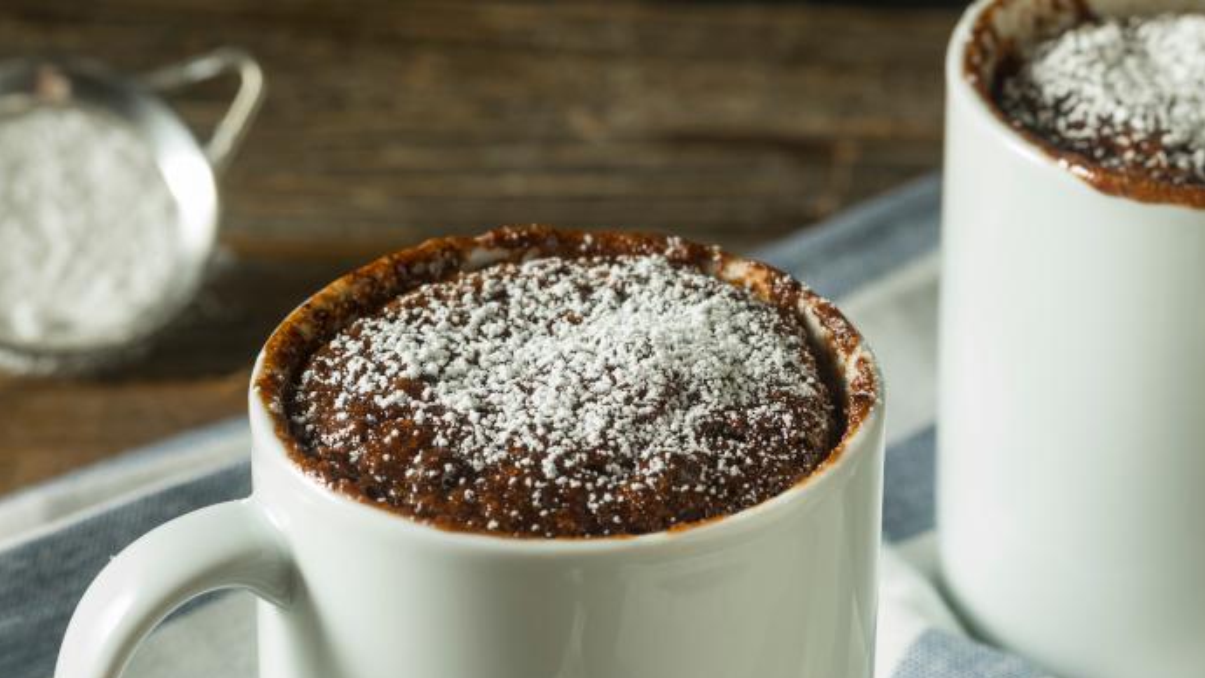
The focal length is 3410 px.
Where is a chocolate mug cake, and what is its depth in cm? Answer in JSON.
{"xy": [571, 392], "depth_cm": 44.8}
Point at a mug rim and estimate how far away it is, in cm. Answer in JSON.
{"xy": [561, 242], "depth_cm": 48.6}
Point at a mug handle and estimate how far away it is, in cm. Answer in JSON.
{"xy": [96, 675], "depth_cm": 43.5}
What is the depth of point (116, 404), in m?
0.655
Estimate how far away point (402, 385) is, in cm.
44.9
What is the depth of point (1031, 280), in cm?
53.7
